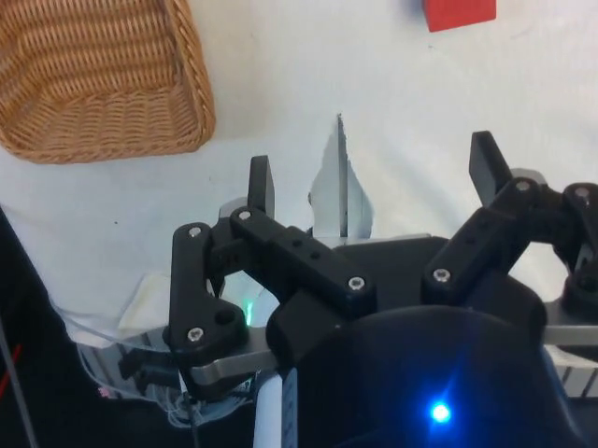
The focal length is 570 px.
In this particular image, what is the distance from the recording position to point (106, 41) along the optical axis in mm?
487

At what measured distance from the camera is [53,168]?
0.600 m

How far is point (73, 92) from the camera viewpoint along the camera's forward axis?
52.1cm

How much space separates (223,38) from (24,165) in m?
0.264

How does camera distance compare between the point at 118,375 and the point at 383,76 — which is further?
the point at 118,375

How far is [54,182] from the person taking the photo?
0.613m

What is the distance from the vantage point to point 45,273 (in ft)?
2.351

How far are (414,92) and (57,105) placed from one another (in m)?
0.328

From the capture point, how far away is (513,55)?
49.5 cm

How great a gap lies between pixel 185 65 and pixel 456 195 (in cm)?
31.4

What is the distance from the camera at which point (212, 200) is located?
621 mm

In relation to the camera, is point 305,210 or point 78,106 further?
point 305,210

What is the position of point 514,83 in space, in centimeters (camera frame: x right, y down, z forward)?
(19.1, -13.5, 51.3)

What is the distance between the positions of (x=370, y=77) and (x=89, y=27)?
24.4 centimetres

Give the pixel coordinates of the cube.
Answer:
(458, 14)

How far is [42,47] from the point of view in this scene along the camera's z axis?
1.621ft

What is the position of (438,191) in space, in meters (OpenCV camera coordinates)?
(0.145, -0.045, 0.600)

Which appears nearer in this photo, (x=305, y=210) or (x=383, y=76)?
(x=383, y=76)
